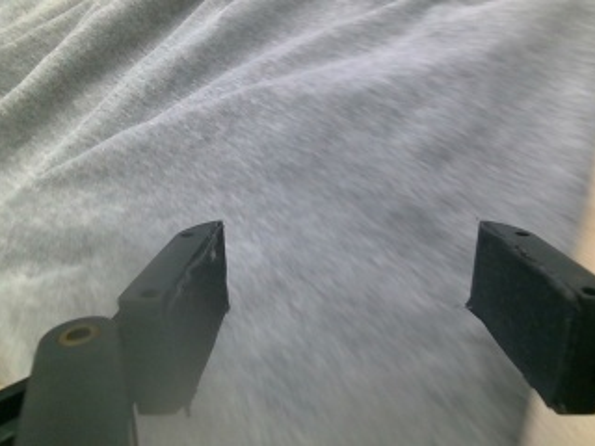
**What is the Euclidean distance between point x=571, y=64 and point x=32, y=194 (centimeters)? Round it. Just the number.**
24

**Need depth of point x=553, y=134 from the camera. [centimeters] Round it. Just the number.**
15

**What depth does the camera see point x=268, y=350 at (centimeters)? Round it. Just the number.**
13

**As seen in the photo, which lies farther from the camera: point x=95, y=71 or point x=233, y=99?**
point x=95, y=71

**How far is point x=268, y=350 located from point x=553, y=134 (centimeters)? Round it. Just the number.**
13

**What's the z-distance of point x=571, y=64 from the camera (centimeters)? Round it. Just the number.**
17

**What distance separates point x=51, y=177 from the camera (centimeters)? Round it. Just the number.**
18

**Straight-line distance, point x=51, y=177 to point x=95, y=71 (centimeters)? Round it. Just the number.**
6

